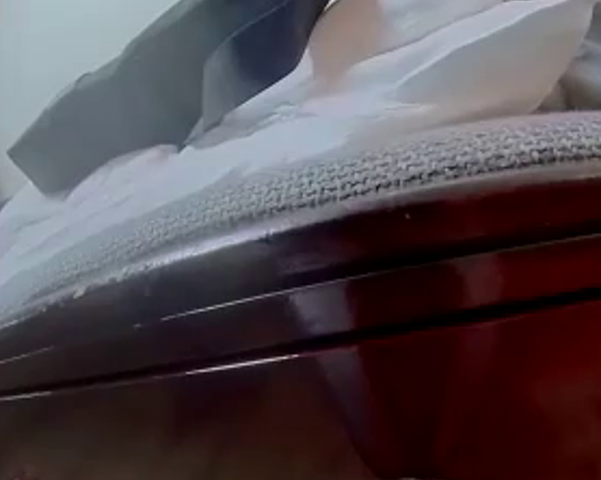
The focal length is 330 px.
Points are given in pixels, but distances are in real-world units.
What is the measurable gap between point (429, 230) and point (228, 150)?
0.625ft

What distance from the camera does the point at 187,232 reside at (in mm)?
106

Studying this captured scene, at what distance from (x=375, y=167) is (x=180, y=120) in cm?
34.6

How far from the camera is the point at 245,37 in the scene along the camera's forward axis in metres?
0.20

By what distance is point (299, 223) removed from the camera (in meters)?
0.08

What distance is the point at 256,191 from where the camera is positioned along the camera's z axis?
11.0 centimetres

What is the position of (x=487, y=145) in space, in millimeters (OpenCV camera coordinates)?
(50, -29, 82)

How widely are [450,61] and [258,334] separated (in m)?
0.15

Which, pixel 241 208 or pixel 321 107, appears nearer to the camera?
pixel 241 208

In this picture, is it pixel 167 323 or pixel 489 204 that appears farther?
pixel 167 323

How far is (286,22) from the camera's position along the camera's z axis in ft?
0.63

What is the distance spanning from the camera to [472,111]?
0.515 feet

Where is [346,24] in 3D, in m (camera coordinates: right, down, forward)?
(0.021, -0.133, 0.193)

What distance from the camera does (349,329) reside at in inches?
2.90

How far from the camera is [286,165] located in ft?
0.60

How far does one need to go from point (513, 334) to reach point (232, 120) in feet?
0.74

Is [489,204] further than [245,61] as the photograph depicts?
No
